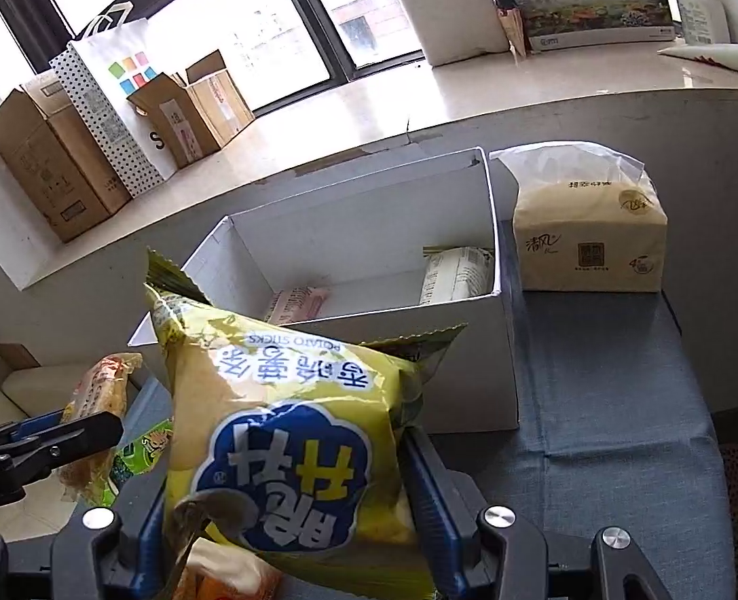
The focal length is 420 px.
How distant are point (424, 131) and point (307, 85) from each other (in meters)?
0.661

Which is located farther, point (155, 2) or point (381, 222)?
point (155, 2)

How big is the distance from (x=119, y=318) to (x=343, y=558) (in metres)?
0.794

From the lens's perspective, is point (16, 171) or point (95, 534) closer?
point (95, 534)

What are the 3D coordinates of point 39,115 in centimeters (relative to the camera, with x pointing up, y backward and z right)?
(41.3, -61.0, -66.2)

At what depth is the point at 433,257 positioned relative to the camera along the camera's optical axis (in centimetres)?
39.1

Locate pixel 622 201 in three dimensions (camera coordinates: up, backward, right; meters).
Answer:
(0.080, -0.284, 0.206)

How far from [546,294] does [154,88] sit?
80.0 cm

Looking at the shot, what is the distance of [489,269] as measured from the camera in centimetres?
37.0

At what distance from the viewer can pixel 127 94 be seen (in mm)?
722

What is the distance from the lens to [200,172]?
68.3 cm

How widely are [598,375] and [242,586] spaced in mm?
286

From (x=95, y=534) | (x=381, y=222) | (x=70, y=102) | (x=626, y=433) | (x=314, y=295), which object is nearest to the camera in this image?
(x=95, y=534)

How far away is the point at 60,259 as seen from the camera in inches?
28.15

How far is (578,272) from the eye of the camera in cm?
32.6

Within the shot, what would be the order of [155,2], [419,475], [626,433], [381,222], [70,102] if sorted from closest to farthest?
[419,475] < [626,433] < [381,222] < [70,102] < [155,2]

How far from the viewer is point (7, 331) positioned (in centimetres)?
87.2

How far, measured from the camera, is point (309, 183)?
0.478 metres

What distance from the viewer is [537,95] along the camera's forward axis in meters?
0.395

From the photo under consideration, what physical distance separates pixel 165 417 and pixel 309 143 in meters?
0.396

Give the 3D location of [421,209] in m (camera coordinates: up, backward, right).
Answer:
(0.087, -0.397, 0.052)

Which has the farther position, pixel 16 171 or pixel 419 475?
pixel 16 171

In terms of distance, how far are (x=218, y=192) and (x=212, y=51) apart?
1.995ft
